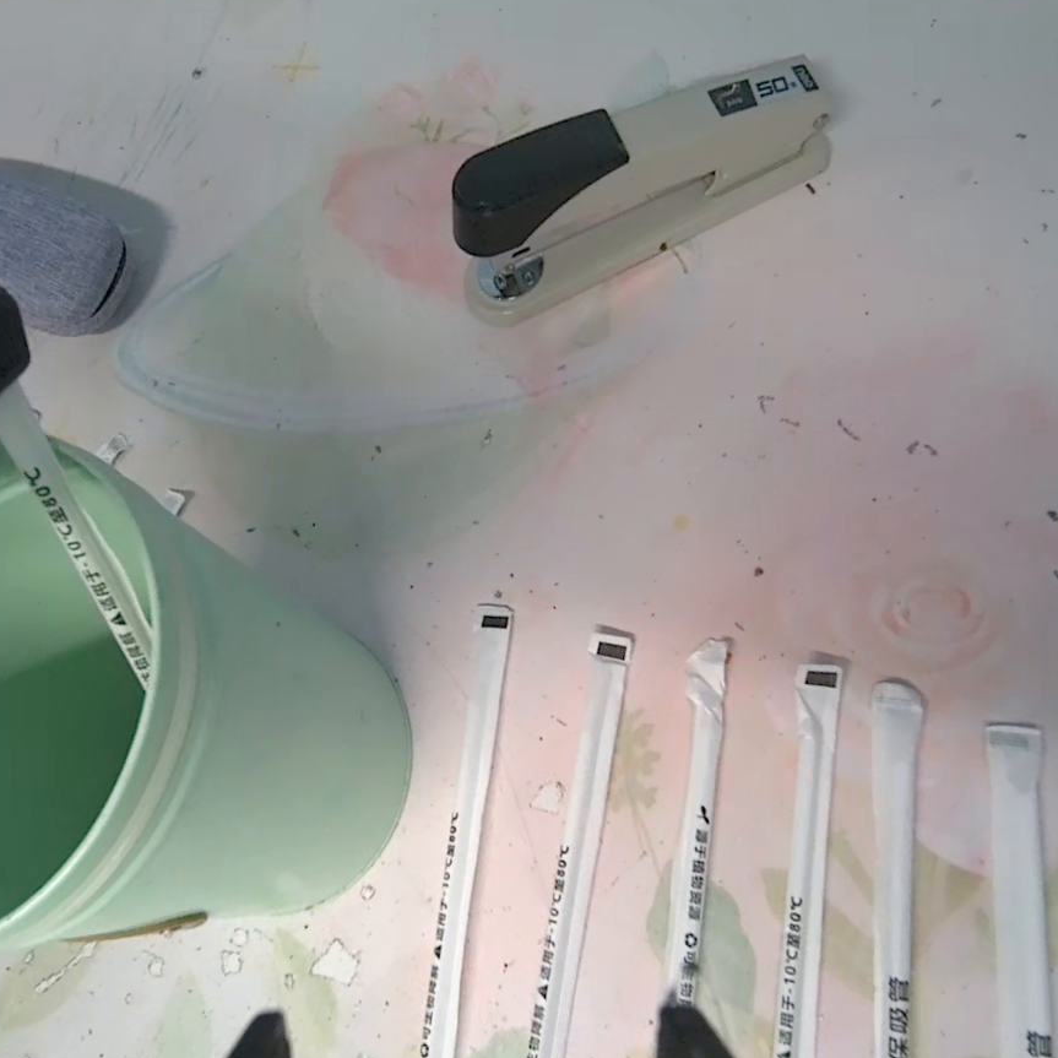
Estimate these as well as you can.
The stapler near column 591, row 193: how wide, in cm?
5.8 centimetres
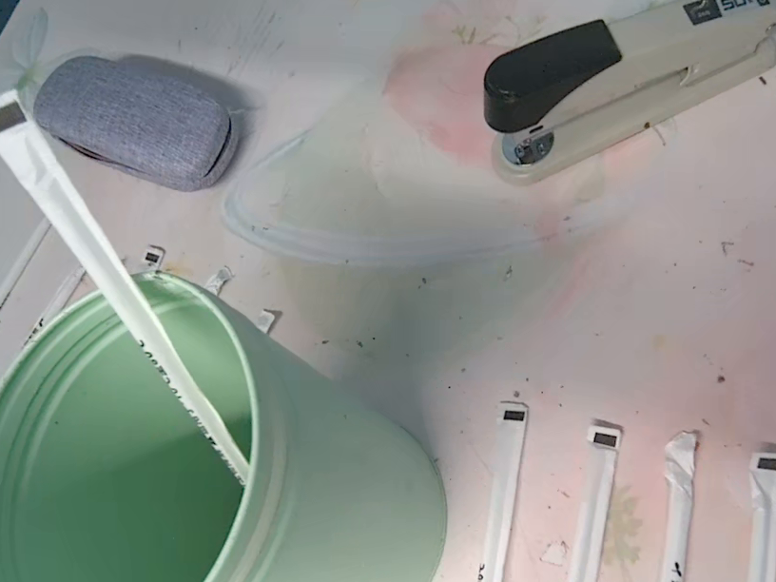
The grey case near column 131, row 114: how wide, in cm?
6.8 centimetres
